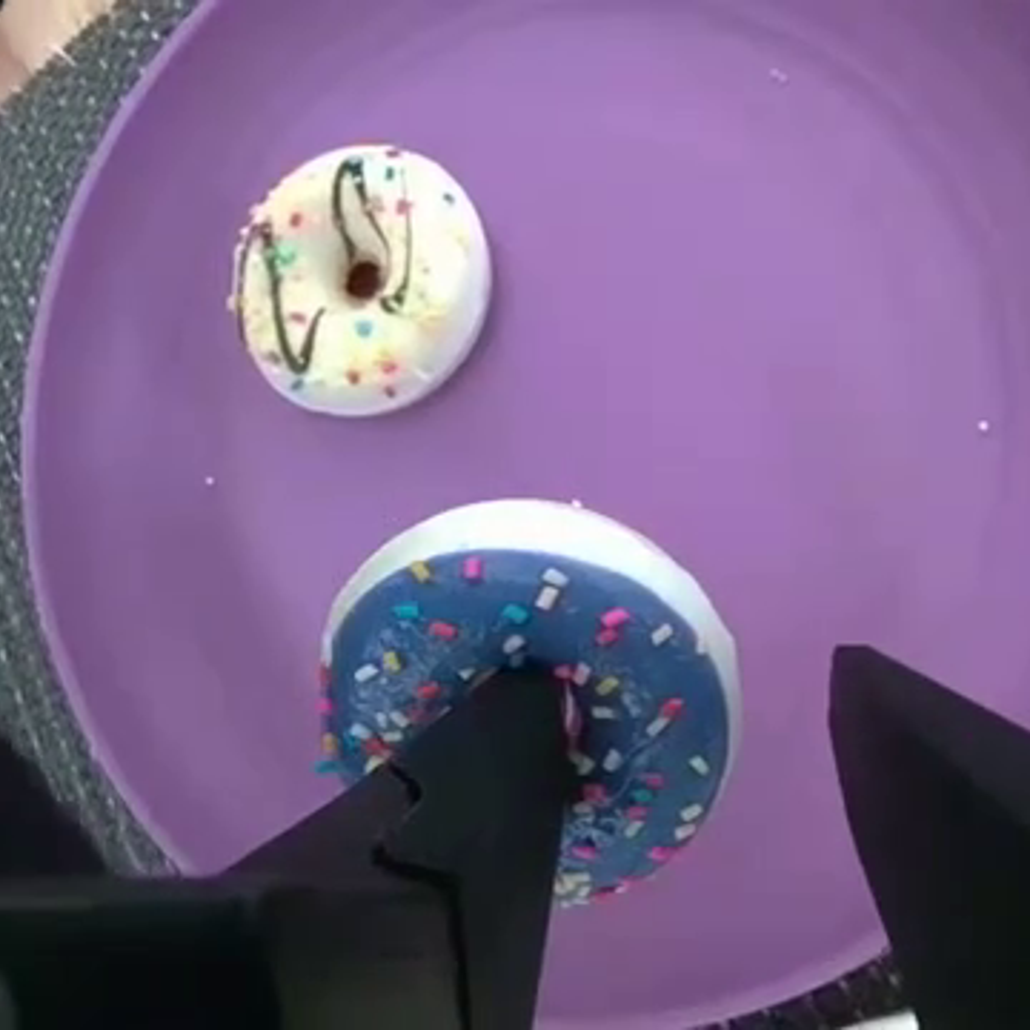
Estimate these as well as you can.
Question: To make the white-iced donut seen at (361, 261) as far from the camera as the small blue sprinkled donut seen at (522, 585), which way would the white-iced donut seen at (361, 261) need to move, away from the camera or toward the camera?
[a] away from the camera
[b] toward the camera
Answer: b

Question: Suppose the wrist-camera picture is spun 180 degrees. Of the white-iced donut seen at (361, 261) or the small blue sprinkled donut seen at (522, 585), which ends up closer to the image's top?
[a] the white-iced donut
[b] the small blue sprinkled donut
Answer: b

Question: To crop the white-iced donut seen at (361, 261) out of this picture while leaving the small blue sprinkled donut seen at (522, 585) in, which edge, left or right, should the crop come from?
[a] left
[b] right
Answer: a

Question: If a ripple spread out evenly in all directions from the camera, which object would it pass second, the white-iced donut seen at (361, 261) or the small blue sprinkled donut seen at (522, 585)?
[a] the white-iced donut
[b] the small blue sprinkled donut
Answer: a

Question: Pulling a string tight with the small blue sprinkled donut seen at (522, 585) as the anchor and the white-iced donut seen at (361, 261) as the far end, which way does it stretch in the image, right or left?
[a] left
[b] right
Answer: a

